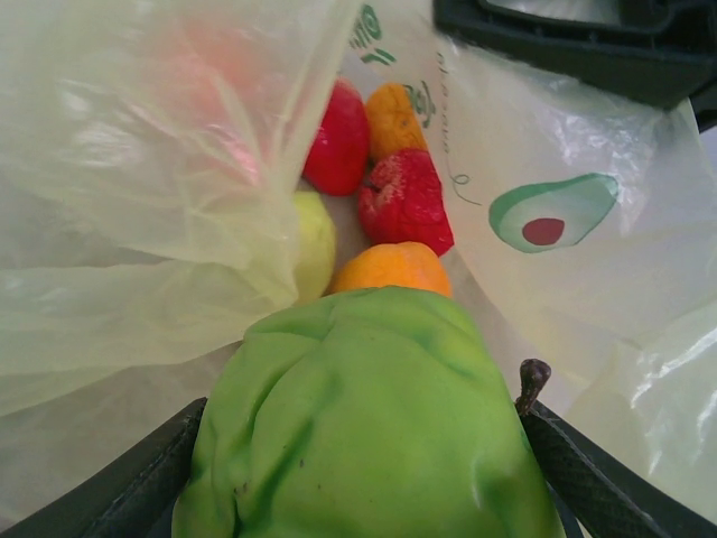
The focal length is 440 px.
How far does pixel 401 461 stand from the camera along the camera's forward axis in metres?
0.068

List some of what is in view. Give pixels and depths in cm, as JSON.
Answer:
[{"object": "green fruit", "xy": [370, 426], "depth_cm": 7.0}]

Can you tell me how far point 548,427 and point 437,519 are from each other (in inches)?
1.03

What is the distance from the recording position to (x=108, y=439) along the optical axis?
0.183m

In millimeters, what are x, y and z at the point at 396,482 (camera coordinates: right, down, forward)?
(6, 32, 66)

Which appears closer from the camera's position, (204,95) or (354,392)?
(354,392)

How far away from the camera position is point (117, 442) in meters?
0.184

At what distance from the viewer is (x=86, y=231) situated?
0.216 metres

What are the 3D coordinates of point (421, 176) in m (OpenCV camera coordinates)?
(0.037, -0.054, 0.252)

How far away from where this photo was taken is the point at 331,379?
0.249ft

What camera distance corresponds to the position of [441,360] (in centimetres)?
8.4

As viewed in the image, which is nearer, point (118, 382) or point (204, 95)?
point (204, 95)

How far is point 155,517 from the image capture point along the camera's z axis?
70 mm

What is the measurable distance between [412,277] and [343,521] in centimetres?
16.0

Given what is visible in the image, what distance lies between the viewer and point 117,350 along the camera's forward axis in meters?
0.199

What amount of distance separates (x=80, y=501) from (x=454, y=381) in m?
0.058

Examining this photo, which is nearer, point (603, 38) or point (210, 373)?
point (603, 38)

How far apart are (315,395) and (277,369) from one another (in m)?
0.012
